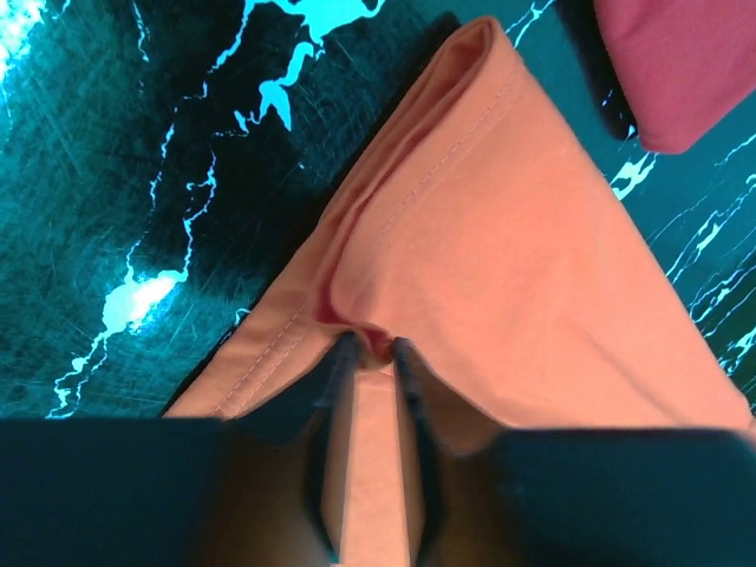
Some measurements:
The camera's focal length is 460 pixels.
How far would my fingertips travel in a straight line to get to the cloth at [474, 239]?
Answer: 57 millimetres
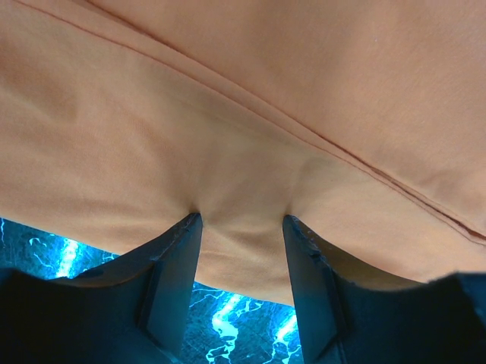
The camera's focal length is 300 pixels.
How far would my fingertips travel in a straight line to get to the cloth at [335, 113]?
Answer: 68 millimetres
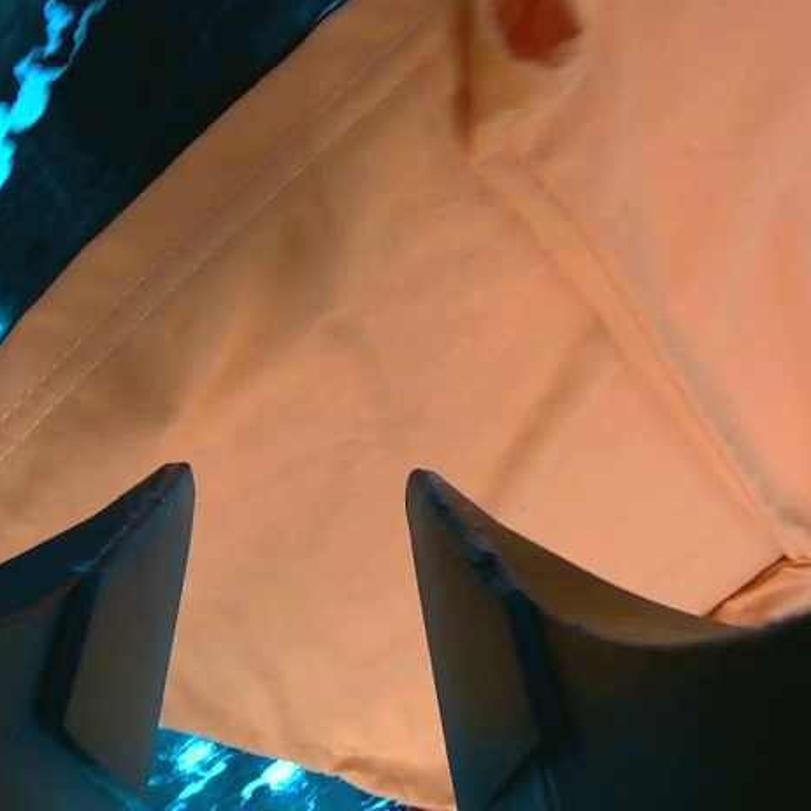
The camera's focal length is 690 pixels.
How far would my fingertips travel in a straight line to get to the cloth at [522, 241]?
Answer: 90 millimetres
